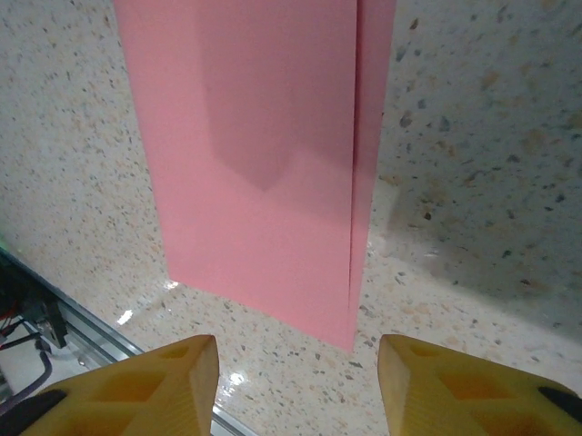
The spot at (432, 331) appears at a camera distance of 4.5 inches.
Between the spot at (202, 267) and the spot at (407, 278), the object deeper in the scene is the spot at (202, 267).
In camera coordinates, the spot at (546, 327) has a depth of 3.7 inches.
